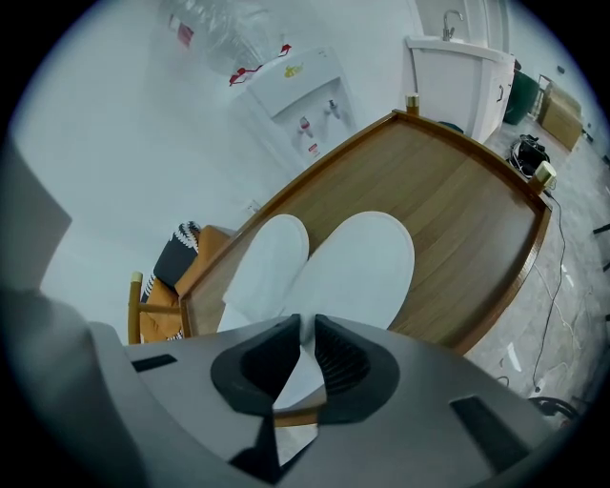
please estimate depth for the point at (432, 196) It's 133 mm away.
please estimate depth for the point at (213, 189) It's 611 mm away.
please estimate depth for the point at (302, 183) It's 221 mm away.
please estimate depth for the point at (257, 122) It's 298 mm away.
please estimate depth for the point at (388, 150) It's 178 mm away.
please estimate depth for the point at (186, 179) It's 513 mm away.
